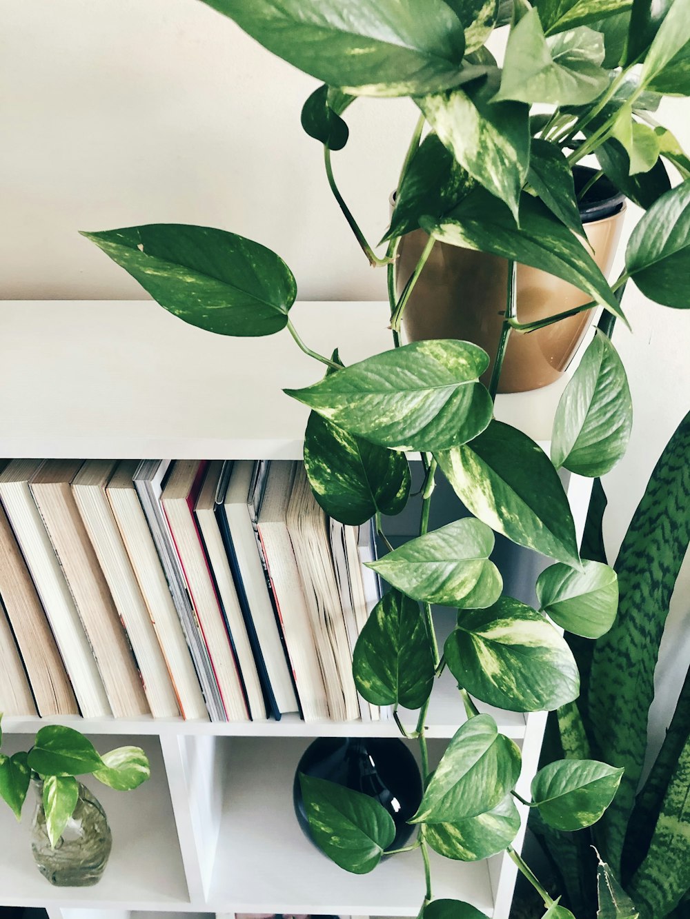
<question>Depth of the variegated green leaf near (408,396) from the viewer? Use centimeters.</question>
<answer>Roughly 54.4 centimeters.</answer>
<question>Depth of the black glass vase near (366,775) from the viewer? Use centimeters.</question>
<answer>Roughly 94.6 centimeters.</answer>
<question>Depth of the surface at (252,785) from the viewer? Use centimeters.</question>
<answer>Roughly 104.8 centimeters.</answer>
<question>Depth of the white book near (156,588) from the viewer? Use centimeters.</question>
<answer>Roughly 79.9 centimeters.</answer>
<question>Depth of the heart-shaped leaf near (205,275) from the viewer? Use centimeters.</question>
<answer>Roughly 59.1 centimeters.</answer>
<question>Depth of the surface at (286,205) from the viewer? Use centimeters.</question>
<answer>Roughly 94.5 centimeters.</answer>
